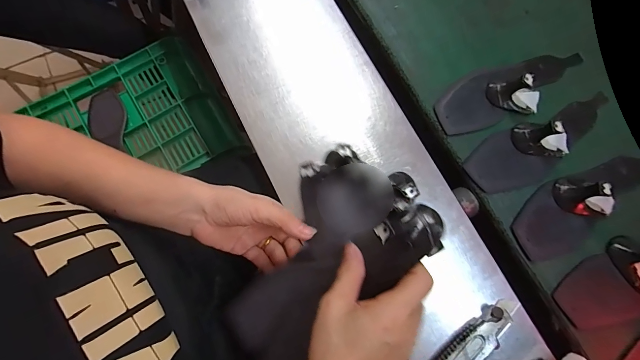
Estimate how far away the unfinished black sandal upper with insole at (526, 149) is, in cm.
41.5
